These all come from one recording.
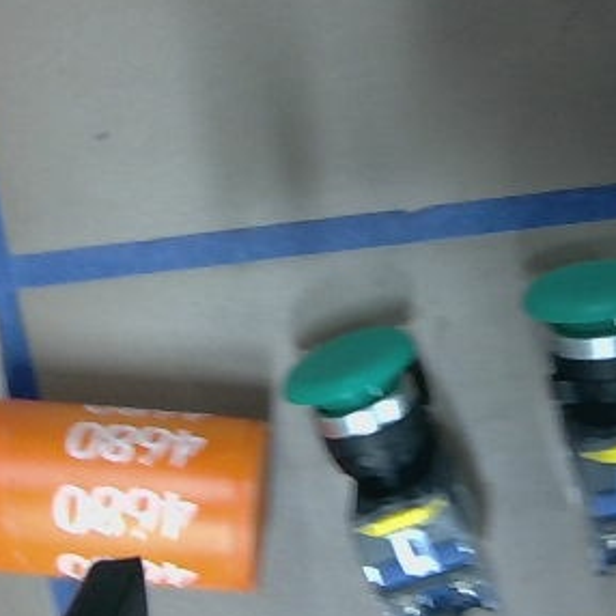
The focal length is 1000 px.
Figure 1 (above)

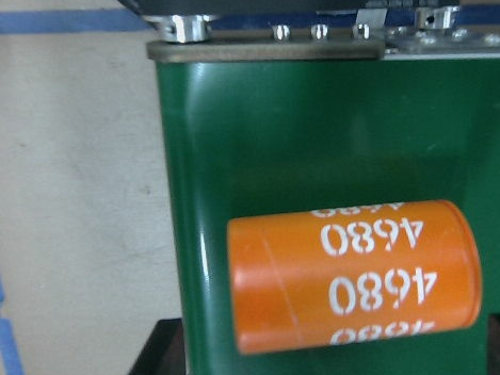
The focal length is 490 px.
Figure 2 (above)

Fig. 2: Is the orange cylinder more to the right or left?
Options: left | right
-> right
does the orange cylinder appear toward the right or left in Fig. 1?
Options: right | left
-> left
